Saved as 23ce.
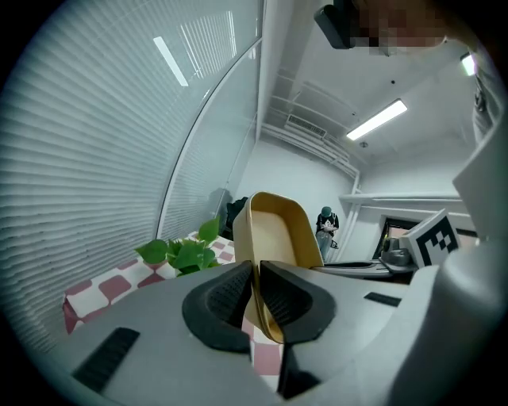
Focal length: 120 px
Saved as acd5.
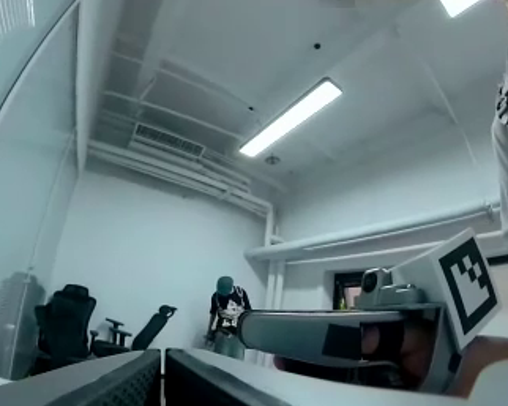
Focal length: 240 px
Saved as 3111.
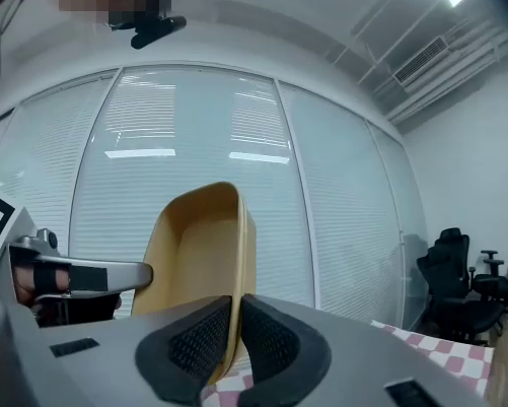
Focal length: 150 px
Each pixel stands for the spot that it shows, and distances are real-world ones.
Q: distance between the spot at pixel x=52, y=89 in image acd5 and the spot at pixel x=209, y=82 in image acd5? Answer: roughly 6.1 ft
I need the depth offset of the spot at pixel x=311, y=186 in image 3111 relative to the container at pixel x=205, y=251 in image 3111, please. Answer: roughly 2.1 ft
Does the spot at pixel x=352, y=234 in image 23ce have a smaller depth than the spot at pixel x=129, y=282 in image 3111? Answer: no
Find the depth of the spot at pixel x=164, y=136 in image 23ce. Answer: roughly 1.2 ft
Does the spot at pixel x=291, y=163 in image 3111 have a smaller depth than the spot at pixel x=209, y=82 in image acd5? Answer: yes
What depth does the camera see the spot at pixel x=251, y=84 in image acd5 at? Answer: roughly 8.2 ft
